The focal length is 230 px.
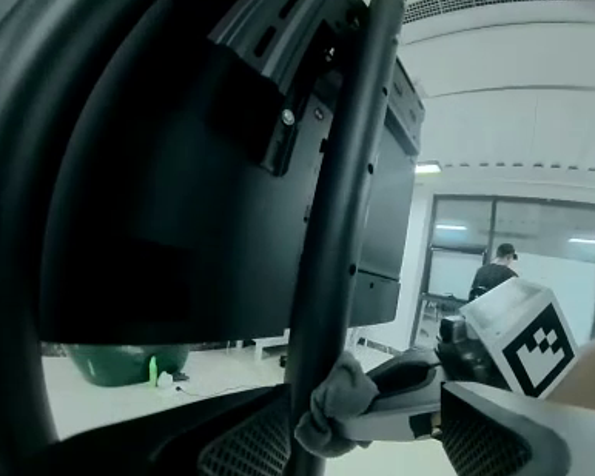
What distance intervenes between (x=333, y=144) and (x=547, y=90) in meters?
2.168

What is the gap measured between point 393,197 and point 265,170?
377 mm

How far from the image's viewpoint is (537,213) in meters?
2.283

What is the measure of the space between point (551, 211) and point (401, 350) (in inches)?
124.98

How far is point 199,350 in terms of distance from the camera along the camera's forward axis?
2427mm

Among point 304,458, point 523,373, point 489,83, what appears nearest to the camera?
point 523,373

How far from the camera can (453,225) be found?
3166mm

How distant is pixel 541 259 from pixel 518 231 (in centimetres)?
54.5

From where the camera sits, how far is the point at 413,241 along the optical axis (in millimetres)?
3379

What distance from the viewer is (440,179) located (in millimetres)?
3239

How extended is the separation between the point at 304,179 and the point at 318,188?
0.094m

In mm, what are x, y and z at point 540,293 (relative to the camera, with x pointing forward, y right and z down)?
(88, 142, 29)

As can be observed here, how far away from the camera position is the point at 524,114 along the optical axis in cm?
151.5

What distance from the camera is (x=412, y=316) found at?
10.066 feet

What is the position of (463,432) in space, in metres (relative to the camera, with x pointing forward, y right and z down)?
(0.049, 0.053, 0.067)

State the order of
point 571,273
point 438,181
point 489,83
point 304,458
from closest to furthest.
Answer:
1. point 304,458
2. point 489,83
3. point 571,273
4. point 438,181

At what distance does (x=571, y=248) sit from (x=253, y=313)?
4.056 m

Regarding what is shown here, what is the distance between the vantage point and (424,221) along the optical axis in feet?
10.975

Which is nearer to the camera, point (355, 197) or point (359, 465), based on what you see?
point (355, 197)

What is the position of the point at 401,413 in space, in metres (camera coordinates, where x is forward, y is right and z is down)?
(0.109, 0.059, 0.109)

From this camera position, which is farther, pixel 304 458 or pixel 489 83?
pixel 489 83

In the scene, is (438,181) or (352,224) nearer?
(352,224)

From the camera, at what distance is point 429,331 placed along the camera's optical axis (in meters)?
3.059
